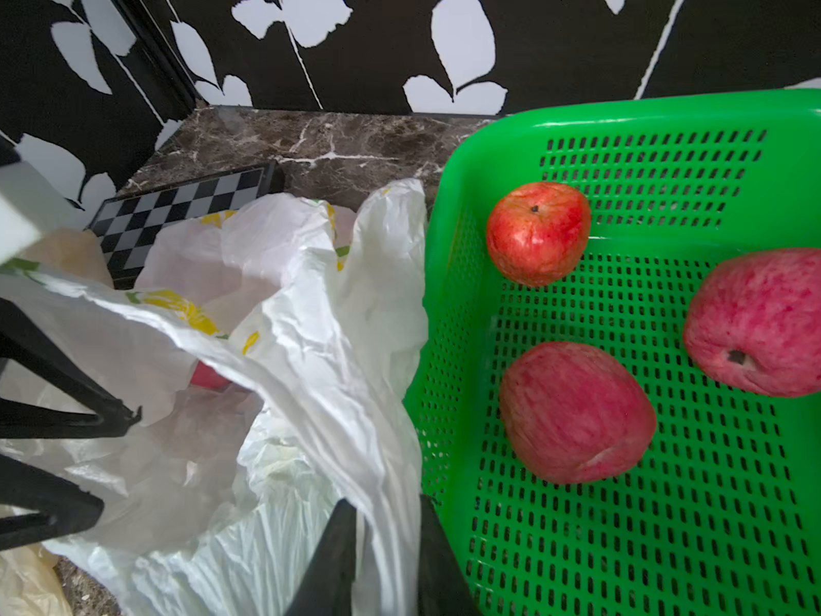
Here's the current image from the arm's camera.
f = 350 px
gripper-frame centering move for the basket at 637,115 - right: 17.1 cm; up: 9.7 cm
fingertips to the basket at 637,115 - 28.7 cm
